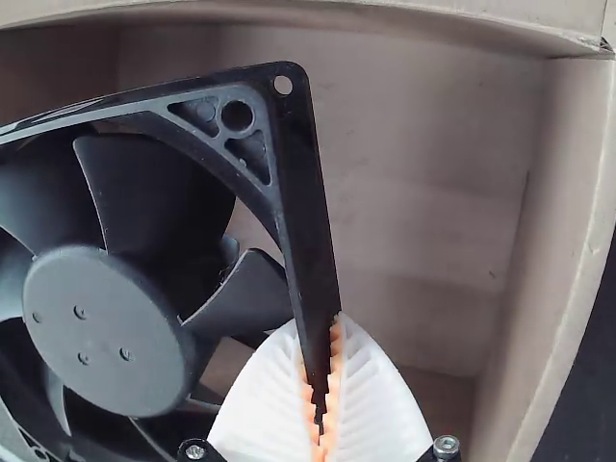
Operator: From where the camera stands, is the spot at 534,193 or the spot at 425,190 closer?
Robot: spot at 534,193
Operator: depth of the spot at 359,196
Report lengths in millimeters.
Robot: 188
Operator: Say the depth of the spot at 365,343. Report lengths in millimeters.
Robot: 132
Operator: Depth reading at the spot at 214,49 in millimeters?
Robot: 186
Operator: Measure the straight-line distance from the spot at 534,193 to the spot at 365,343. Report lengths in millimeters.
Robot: 72
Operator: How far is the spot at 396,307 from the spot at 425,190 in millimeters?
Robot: 47
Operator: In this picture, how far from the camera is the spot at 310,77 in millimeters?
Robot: 179
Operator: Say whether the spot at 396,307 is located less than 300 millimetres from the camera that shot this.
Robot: Yes.
